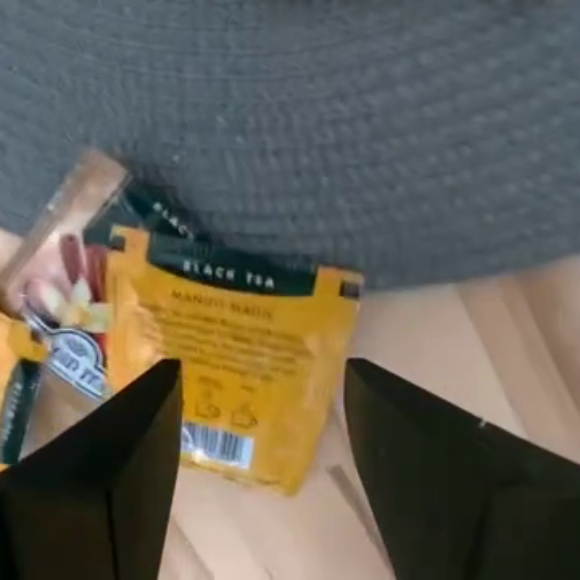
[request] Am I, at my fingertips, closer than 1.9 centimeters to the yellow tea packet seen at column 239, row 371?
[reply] No.
